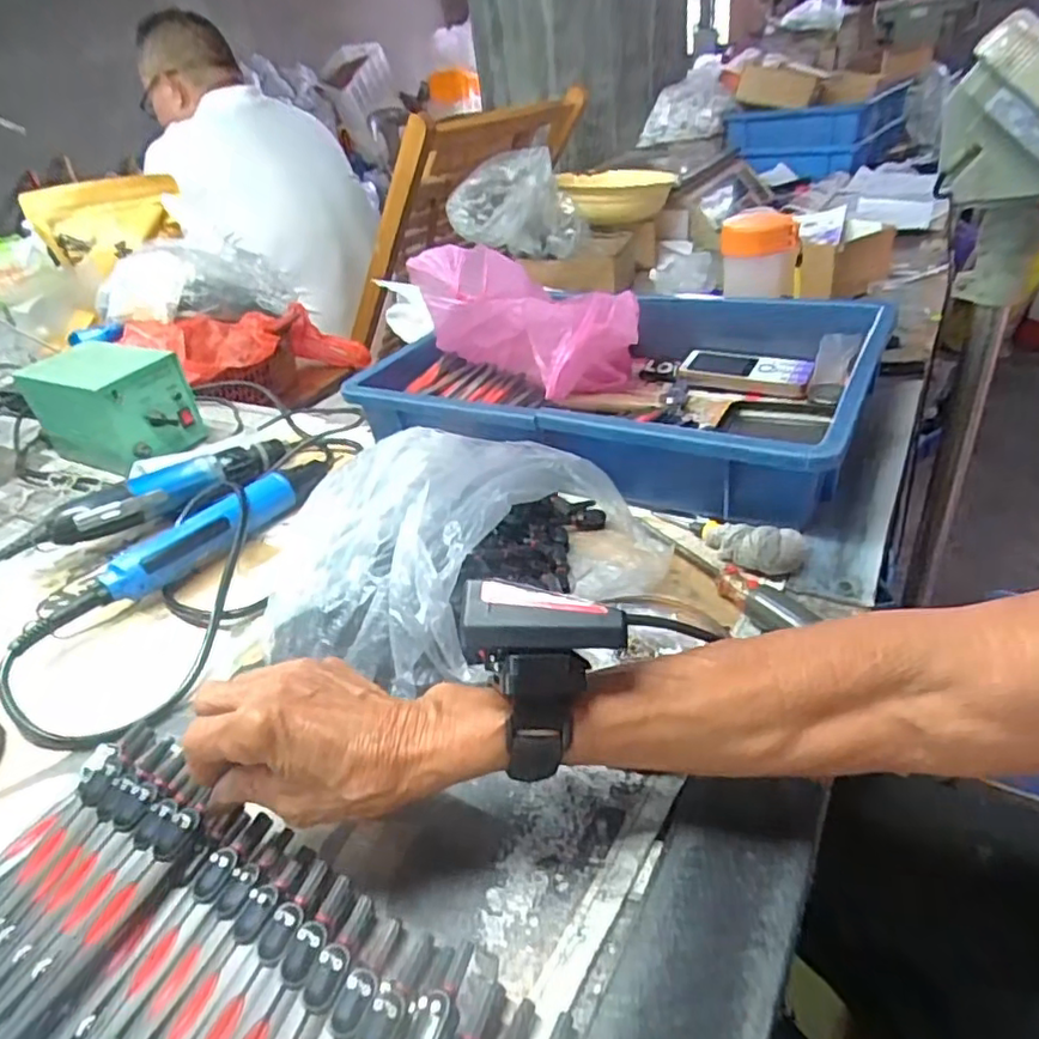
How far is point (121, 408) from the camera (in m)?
0.696
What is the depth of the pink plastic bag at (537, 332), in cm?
65.7
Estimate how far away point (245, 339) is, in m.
0.983
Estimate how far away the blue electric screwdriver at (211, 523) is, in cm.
57.8
